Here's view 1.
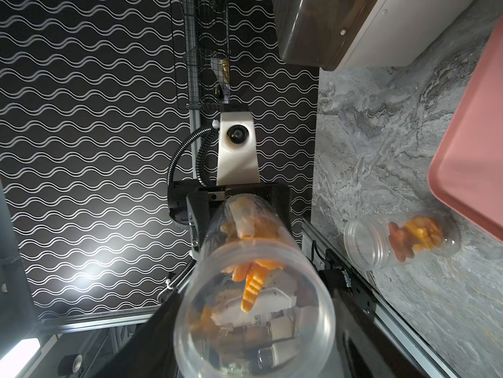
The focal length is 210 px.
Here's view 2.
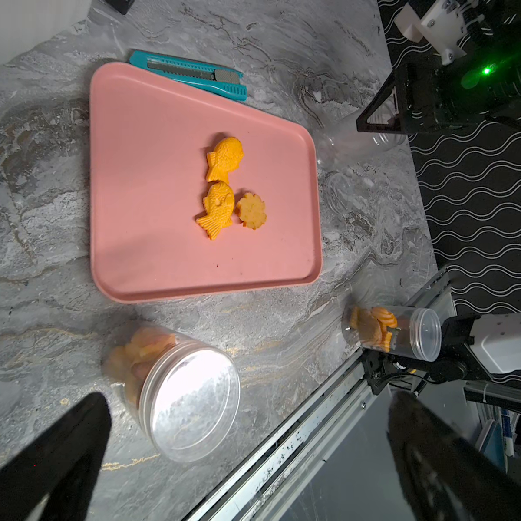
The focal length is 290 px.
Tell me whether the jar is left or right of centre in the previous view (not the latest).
right
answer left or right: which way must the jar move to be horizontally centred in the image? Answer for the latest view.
right
